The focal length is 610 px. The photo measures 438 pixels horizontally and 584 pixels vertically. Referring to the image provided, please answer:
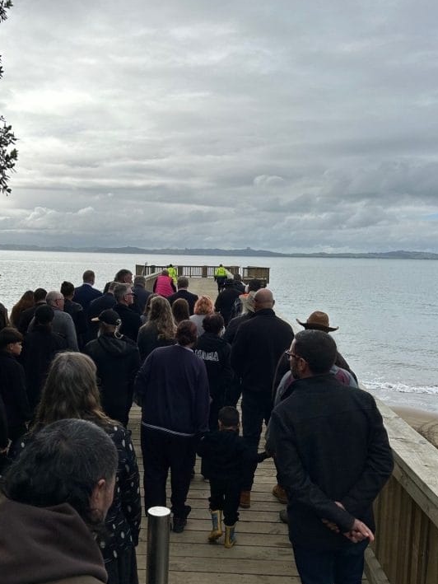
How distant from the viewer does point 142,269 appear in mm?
34591

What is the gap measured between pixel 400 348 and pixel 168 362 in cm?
4165

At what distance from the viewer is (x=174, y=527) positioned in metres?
4.88

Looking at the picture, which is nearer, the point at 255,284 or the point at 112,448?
the point at 112,448

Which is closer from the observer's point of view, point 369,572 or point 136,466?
point 136,466

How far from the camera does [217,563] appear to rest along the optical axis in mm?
4337

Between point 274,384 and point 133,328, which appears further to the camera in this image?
point 133,328

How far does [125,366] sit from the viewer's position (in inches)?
225

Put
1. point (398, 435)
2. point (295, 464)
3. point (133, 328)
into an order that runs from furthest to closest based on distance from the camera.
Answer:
point (133, 328), point (398, 435), point (295, 464)

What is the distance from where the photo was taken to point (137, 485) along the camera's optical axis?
9.55ft

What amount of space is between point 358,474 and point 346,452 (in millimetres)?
135

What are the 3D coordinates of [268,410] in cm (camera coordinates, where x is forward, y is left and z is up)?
(593, -49, -117)

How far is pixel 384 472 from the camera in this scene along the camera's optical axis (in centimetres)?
295

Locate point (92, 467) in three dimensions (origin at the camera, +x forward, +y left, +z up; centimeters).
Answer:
(140, 30, -41)

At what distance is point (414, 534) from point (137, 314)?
17.2ft

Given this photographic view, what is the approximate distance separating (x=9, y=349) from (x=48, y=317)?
3.30ft

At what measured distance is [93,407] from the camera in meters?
2.91

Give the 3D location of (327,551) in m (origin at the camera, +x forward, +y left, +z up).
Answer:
(2.97, -0.54, -1.29)

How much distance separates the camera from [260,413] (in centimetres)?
587

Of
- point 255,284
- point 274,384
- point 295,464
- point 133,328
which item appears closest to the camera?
point 295,464

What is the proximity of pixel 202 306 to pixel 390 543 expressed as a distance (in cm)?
367

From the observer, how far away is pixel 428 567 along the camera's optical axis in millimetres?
3213

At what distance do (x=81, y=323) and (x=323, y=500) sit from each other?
635 centimetres
